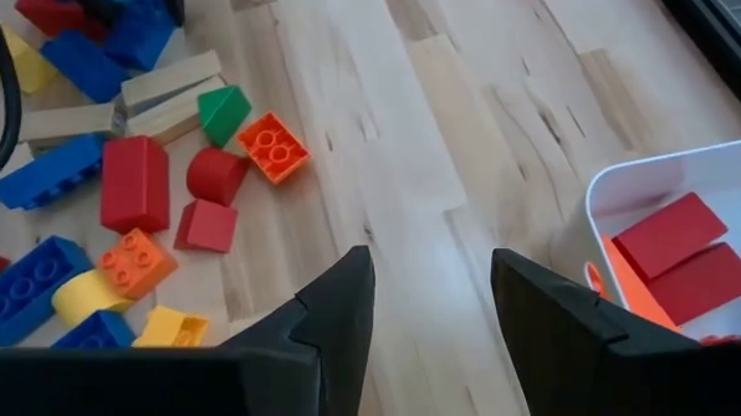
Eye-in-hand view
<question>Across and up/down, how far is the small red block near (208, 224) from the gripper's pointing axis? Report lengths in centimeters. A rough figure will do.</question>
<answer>14cm left, then 6cm down</answer>
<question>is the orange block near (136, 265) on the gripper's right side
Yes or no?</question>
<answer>no</answer>
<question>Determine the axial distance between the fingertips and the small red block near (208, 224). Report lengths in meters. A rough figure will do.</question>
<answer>0.15m</answer>
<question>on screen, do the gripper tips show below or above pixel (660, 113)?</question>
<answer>below</answer>
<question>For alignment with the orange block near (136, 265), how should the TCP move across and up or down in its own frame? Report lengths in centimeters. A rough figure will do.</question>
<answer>18cm left, then 7cm down</answer>
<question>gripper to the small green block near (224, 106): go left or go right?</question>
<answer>left</answer>
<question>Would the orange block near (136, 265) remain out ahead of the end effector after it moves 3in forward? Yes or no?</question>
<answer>yes</answer>
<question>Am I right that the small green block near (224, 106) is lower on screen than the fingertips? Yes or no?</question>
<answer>no</answer>
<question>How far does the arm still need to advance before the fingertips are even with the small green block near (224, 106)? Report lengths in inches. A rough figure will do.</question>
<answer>8in</answer>
